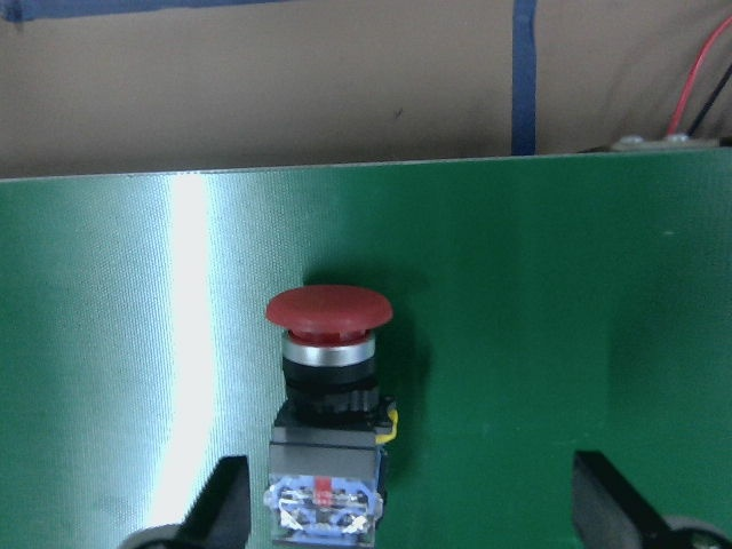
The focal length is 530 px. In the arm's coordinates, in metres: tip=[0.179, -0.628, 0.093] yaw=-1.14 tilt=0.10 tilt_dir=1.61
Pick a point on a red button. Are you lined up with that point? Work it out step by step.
Red button: at (326, 313)
Where the gripper would land: (409, 432)
Error right in the picture ~ -0.024 m
Error up in the picture ~ 0.046 m
Picture right, in the arm's axes = (cos(yaw), sin(yaw)) = (cos(-1.14), sin(-1.14)) = (0.418, -0.909)
Picture up, in the arm's axes = (-sin(yaw), cos(yaw)) = (0.909, 0.418)
Move = error right * picture right + error up * picture up = -0.024 * (0.418, -0.909) + 0.046 * (0.909, 0.418) = (0.032, 0.041) m
Goal = tip + move = (0.179, -0.628) + (0.032, 0.041) = (0.211, -0.587) m
Distance to move = sqrt(0.032**2 + 0.041**2) = 0.052 m
Lined up (within 0.02 m)? 0.052 >= 0.02, so no
